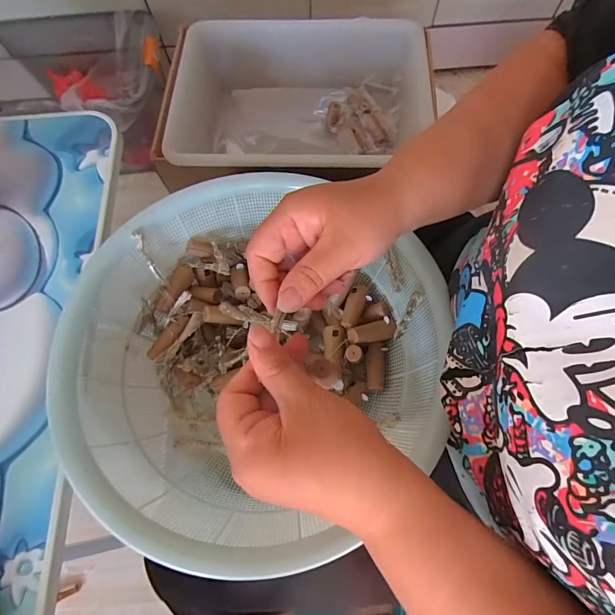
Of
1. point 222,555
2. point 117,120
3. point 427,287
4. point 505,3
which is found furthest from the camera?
point 505,3

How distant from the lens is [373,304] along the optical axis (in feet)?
1.315

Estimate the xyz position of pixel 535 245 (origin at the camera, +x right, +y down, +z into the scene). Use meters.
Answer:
(0.118, -0.032, 0.194)

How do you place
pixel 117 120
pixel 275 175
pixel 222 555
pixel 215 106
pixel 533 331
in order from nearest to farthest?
pixel 533 331
pixel 222 555
pixel 275 175
pixel 215 106
pixel 117 120

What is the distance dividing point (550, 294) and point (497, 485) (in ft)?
0.387

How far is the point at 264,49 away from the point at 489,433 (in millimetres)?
661

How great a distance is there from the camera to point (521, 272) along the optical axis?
19.9 centimetres

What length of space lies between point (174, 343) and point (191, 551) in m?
0.181

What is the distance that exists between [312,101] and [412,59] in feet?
0.607

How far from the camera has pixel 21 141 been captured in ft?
1.338

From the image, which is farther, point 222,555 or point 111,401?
point 111,401

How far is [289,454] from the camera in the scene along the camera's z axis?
19.1 centimetres

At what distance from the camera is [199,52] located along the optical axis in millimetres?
634

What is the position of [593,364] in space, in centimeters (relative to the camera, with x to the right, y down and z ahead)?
(12.7, 2.5, 16.8)

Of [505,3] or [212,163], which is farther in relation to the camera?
[505,3]

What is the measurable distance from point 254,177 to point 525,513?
0.350 meters

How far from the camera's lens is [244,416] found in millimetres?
209

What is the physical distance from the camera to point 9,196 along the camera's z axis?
0.382 meters

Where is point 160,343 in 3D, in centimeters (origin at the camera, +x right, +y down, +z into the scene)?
(-14.5, 3.5, 38.1)

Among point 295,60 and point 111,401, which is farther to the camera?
point 295,60

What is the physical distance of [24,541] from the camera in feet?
0.942

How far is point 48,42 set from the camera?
0.916 meters

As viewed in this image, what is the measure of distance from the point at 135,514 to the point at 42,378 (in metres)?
0.147
